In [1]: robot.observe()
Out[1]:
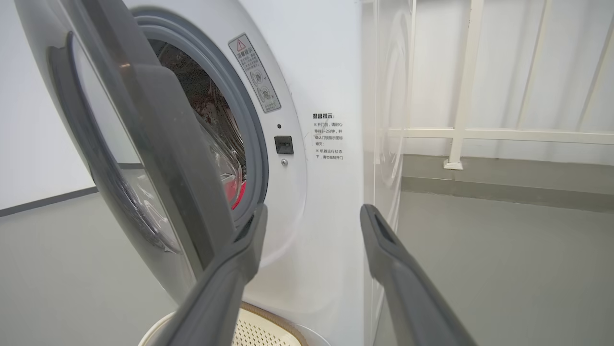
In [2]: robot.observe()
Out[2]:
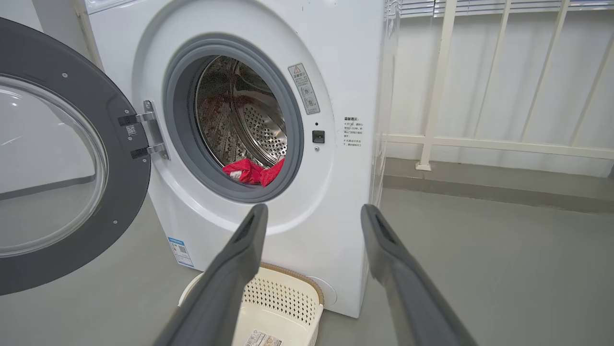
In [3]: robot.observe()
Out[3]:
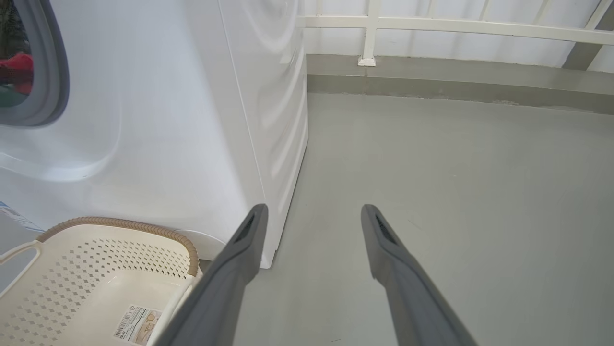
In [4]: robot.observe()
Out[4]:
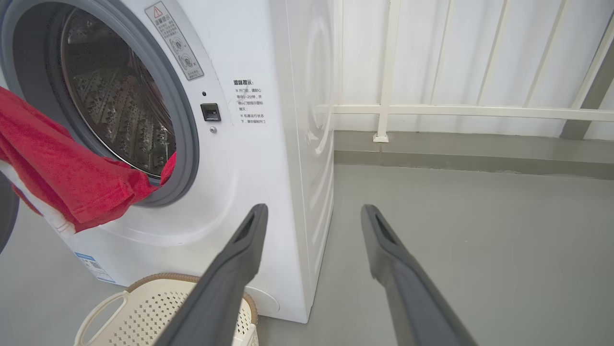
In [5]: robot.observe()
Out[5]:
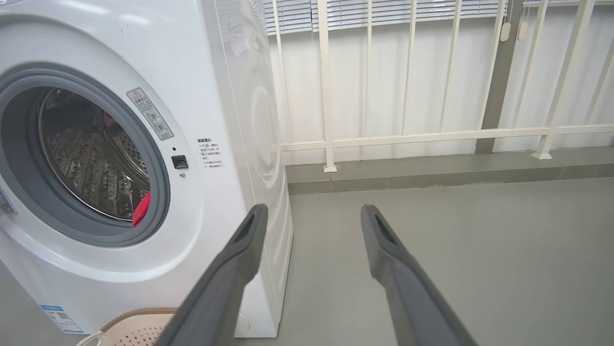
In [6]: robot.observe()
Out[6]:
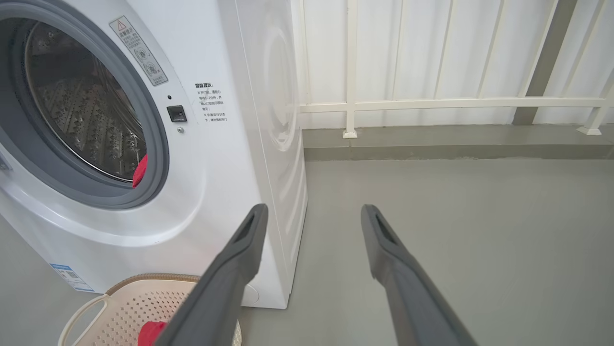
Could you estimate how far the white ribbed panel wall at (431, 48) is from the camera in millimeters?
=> 1080 millimeters
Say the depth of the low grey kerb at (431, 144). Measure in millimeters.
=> 1105 millimeters
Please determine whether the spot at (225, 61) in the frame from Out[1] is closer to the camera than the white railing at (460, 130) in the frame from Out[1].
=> yes
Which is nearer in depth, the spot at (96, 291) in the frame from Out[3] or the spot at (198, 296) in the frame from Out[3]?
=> the spot at (198, 296) in the frame from Out[3]
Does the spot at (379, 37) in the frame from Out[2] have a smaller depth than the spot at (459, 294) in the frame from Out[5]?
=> yes
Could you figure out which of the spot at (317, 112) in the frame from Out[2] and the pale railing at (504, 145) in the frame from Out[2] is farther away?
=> the pale railing at (504, 145) in the frame from Out[2]
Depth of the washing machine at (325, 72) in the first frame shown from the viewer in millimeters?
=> 211 millimeters
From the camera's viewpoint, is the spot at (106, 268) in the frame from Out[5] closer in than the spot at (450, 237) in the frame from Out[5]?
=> yes
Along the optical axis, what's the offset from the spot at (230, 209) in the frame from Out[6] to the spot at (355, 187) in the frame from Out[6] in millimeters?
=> 605 millimeters
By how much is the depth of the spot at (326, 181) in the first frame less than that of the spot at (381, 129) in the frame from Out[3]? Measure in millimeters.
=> 535 millimeters
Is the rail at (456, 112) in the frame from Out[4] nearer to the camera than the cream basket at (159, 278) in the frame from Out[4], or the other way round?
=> the cream basket
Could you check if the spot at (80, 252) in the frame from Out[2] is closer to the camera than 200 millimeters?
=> no
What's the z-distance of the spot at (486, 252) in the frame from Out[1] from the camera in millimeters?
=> 710 millimeters
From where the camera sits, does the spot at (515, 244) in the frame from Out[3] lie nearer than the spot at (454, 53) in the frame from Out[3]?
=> yes
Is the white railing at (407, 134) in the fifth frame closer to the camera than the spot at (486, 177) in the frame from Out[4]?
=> no
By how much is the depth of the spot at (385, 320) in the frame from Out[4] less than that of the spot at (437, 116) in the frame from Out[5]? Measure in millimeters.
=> 756 millimeters
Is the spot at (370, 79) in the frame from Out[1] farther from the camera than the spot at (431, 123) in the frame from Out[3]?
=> no
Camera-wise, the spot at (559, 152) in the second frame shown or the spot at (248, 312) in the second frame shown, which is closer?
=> the spot at (248, 312) in the second frame shown
